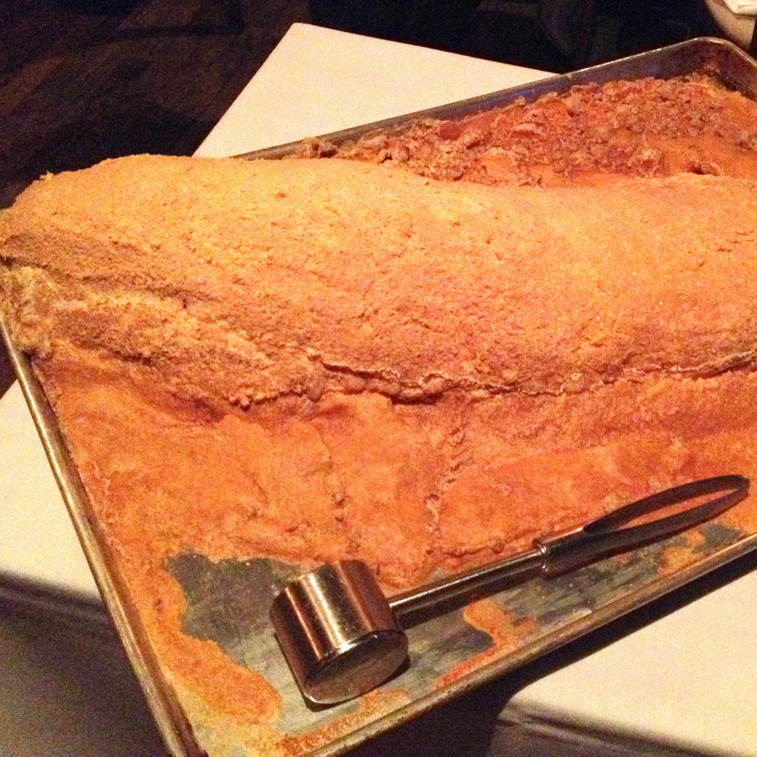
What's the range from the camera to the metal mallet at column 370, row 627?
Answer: 61.7 cm, roughly.
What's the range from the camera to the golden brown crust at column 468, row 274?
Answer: 74.7 cm, roughly.
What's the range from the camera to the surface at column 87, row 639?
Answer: 76.8 cm, roughly.
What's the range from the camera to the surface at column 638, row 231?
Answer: 79.8 cm, roughly.
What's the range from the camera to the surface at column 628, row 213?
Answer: 81.0 cm, roughly.
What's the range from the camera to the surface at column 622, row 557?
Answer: 71.4 cm, roughly.
